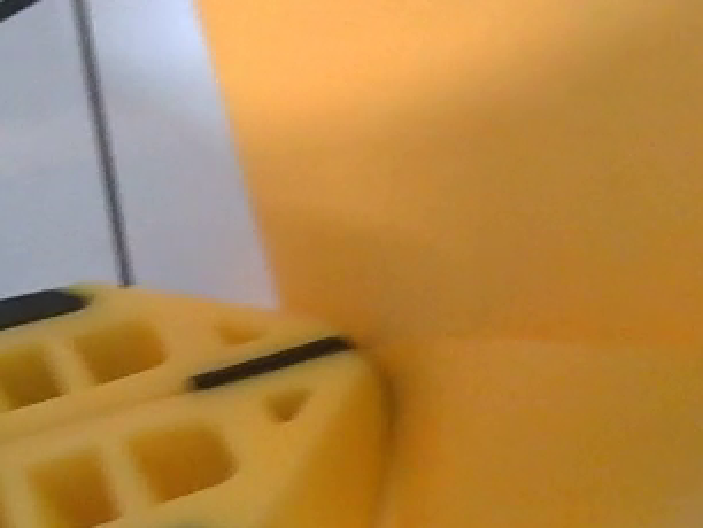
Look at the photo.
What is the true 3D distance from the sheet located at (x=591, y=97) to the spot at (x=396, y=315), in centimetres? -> 3.8 cm
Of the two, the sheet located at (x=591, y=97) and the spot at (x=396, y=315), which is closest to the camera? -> the sheet located at (x=591, y=97)
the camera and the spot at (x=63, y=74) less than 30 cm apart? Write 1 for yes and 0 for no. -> 1
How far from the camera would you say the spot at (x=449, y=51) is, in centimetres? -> 10.2 cm
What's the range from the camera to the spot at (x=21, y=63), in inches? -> 7.1 in
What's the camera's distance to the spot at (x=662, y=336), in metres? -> 0.089 m
